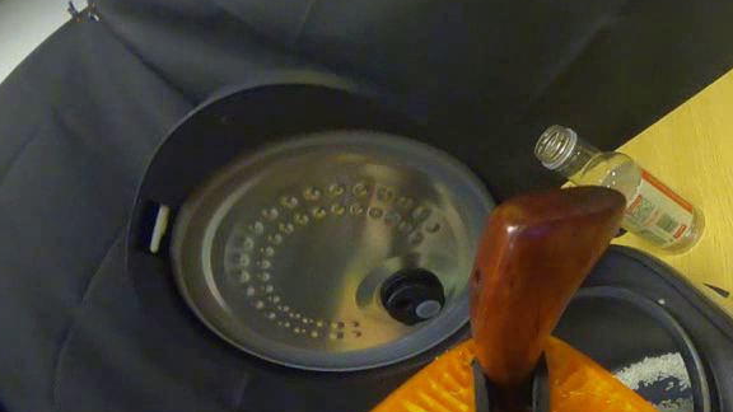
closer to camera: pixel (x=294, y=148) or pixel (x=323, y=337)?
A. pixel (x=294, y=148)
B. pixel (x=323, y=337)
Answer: A
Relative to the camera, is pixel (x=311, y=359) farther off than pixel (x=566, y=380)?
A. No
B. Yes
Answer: B
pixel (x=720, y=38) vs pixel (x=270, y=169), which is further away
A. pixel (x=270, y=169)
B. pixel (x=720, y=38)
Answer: B
